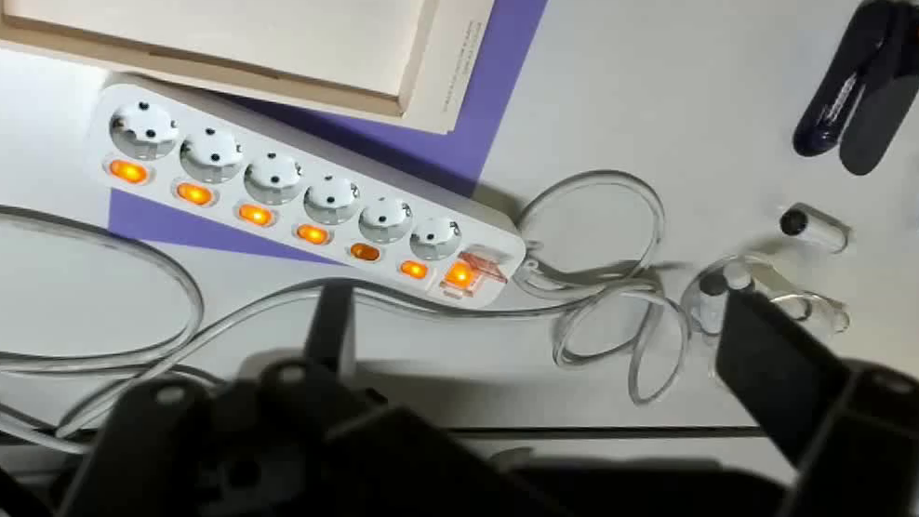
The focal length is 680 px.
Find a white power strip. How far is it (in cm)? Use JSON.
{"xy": [184, 150], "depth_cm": 45.0}
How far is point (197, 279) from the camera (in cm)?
53.4
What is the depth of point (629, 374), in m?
0.695
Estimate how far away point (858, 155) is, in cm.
52.1
